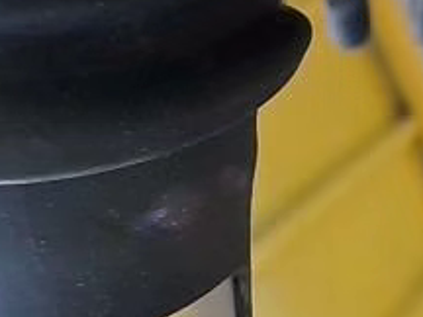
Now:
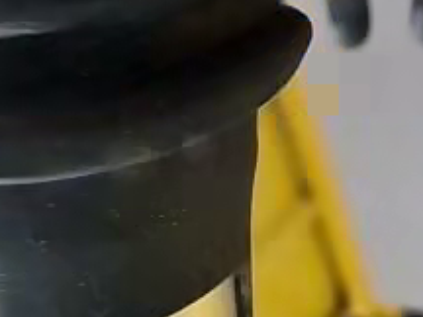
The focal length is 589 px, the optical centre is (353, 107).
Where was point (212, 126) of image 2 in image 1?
on the gripper
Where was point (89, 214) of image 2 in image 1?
on the gripper
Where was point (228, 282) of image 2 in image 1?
on the gripper
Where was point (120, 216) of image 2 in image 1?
on the gripper
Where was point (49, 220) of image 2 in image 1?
on the gripper
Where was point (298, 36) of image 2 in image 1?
on the gripper
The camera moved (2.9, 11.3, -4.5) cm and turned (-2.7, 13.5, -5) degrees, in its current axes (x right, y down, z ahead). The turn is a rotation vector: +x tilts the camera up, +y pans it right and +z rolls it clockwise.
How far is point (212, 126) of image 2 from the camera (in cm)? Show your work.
Match in image 1: it moves with the camera, so can't triangulate
Estimated depth ≈ 6.4 cm
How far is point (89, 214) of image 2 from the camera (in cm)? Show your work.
Match in image 1: it moves with the camera, so can't triangulate
Estimated depth ≈ 6.5 cm
